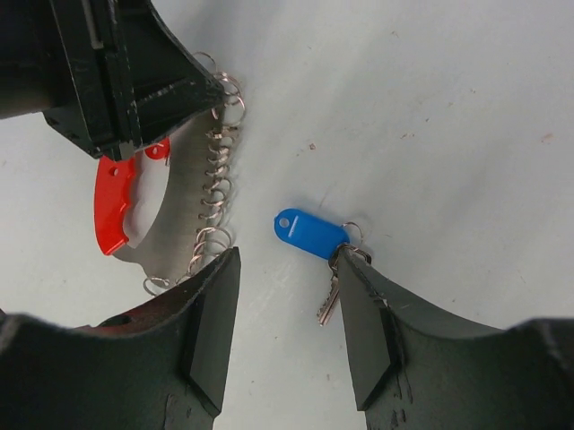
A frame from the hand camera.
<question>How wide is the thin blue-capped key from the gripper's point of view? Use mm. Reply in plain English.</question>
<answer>The thin blue-capped key is roughly 22 millimetres across.</answer>
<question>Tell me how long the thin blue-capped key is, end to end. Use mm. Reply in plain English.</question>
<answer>Along its longest axis, the thin blue-capped key measures 42 millimetres.</answer>
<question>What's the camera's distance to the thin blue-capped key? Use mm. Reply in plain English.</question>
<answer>Looking through the camera, the thin blue-capped key is about 216 millimetres away.</answer>
